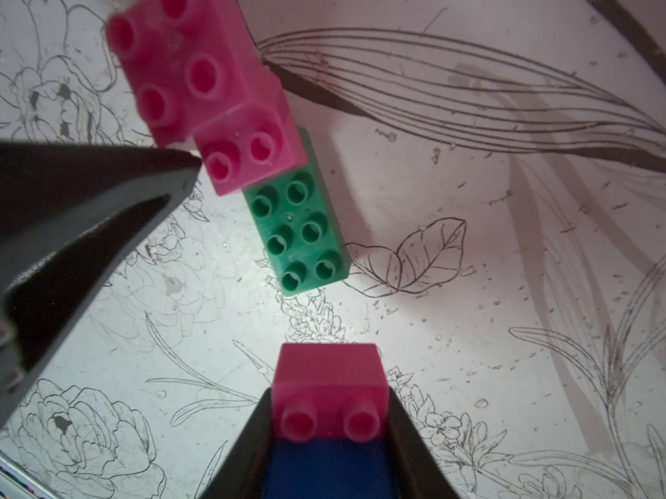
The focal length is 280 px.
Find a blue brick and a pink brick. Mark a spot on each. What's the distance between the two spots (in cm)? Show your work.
Blue brick: at (325, 468), depth: about 6.7 cm
Pink brick: at (327, 375), depth: about 7.6 cm
Gap in the image plane: about 1.7 cm
Depth gap = 7.6 - 6.7 = 0.9 cm
Distance = sqrt(gap in the image plane^2 + depth gap^2) = sqrt(1.7^2 + 0.9^2) = 1.9 cm
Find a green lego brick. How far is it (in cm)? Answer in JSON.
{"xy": [299, 234], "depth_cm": 11.8}
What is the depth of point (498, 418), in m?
0.15
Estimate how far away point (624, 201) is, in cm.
11.6
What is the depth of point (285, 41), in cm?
12.0
